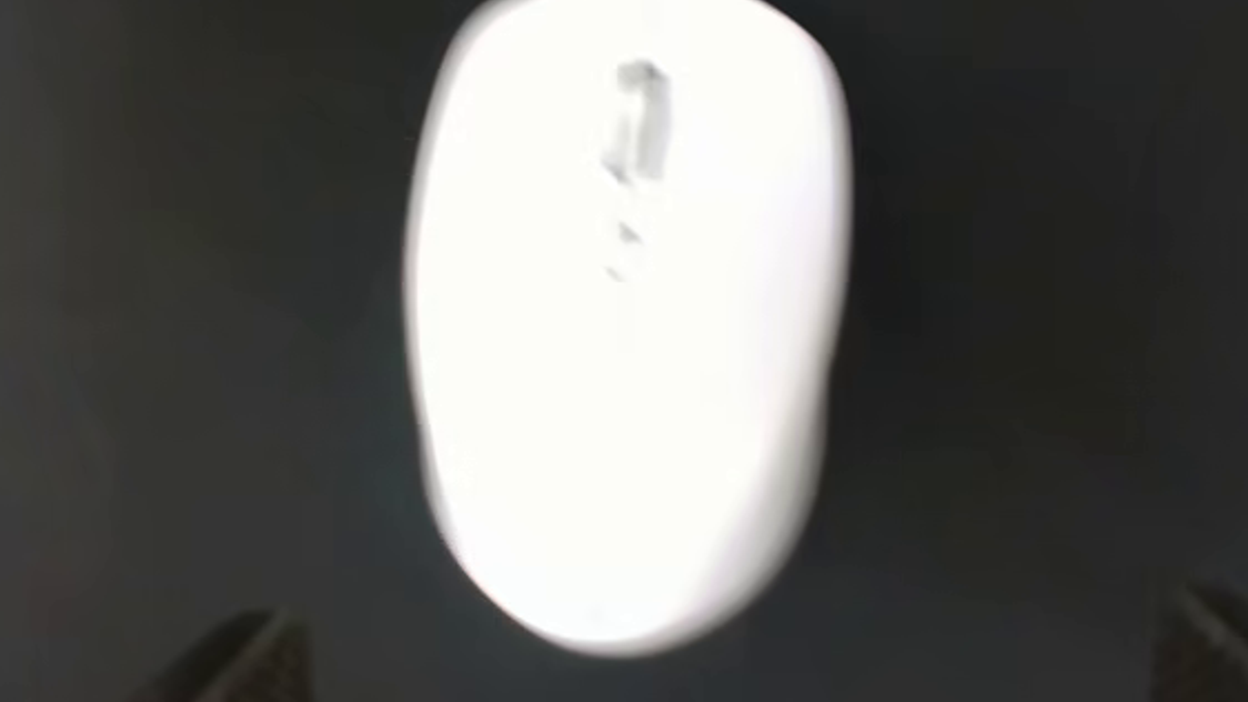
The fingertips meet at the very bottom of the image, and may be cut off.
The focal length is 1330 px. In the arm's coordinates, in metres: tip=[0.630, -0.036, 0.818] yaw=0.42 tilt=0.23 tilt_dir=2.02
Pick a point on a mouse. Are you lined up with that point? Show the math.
Mouse: pixel (627, 249)
Spot straight below the gripper: (717, 433)
Error right in the image ~ -0.014 m
Error up in the image ~ 0.028 m
Image right, in the arm's axes = (cos(yaw), sin(yaw)) = (cos(0.42), sin(0.42)) = (0.913, 0.408)
Image up, in the arm's axes = (-sin(yaw), cos(yaw)) = (-0.408, 0.913)
Move = error right * image right + error up * image up = -0.014 * (0.913, 0.408) + 0.028 * (-0.408, 0.913) = (-0.024, 0.020) m
Goal = tip + move = (0.630, -0.036) + (-0.024, 0.020) = (0.606, -0.016) m
Distance to move = sqrt((-0.024)**2 + 0.020**2) = 0.031 m
Lined up (within 0.02 m)? 0.031 >= 0.02, so no
